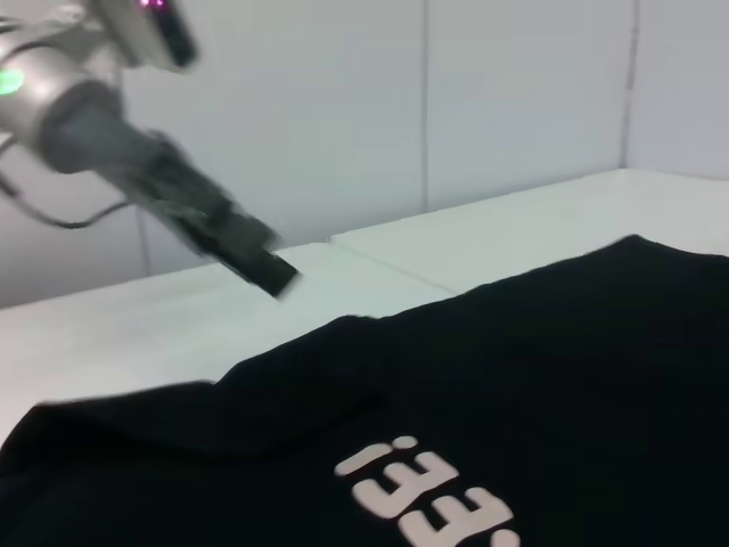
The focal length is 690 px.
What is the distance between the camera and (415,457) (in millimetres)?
411

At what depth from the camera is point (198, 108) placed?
832 mm

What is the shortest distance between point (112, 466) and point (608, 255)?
0.546 meters

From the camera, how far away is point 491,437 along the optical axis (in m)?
0.429

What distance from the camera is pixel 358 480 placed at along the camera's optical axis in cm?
39.4

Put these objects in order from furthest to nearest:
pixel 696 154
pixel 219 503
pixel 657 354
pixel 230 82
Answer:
pixel 696 154
pixel 230 82
pixel 657 354
pixel 219 503

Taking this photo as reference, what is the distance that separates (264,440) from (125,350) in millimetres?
238

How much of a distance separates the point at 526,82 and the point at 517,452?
30.47 inches

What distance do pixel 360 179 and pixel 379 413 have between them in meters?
0.558

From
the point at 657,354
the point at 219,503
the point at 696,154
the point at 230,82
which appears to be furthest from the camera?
the point at 696,154

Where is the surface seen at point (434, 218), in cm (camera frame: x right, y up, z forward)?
(9.0, 8.1, 98.5)

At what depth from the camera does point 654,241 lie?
80.2 cm

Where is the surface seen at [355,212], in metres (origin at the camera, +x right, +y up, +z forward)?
(-0.023, 0.089, 0.983)

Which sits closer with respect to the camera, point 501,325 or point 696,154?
point 501,325

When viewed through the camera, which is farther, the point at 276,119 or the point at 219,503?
the point at 276,119

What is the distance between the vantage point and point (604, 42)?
1.105 m

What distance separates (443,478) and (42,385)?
1.164 ft

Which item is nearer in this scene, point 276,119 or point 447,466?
point 447,466

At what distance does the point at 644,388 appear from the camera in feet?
1.569

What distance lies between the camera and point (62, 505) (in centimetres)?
38.9

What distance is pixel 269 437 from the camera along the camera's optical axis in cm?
44.1

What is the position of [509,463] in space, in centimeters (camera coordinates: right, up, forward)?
(8.0, -10.9, 40.1)

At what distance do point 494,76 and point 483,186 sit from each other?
0.538 feet
